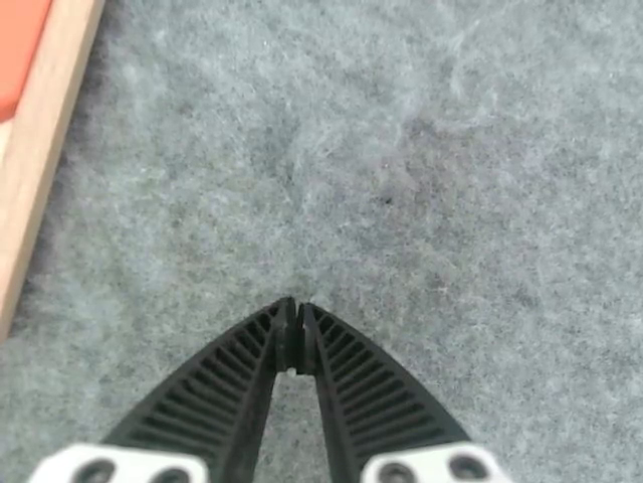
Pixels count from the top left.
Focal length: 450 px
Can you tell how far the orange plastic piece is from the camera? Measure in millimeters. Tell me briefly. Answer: About 120 mm.
